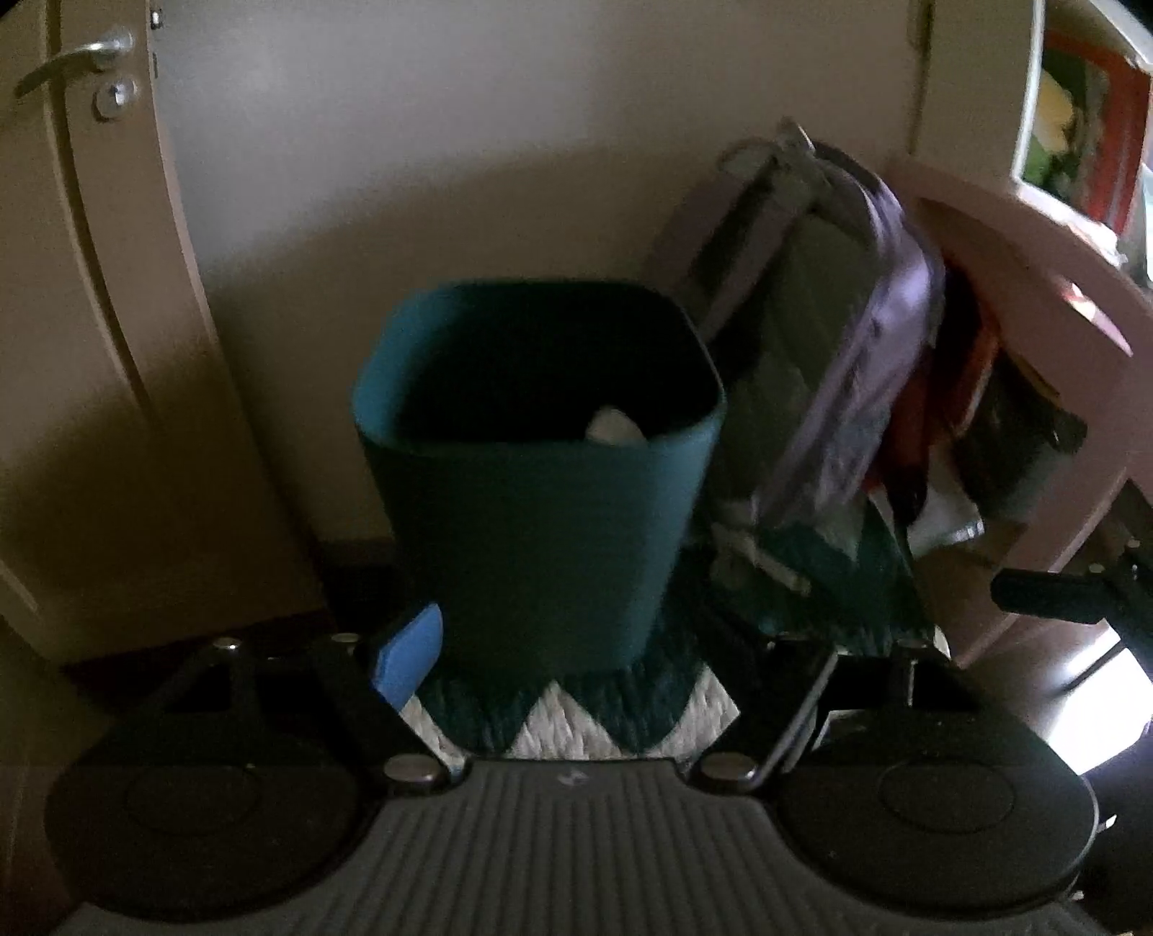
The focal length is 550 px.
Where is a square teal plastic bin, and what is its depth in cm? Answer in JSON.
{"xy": [547, 504], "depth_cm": 29.0}
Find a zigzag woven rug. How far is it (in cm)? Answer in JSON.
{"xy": [576, 720], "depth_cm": 43.9}
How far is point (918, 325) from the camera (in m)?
0.430
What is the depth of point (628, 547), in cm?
33.1
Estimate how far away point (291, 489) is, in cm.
85.0
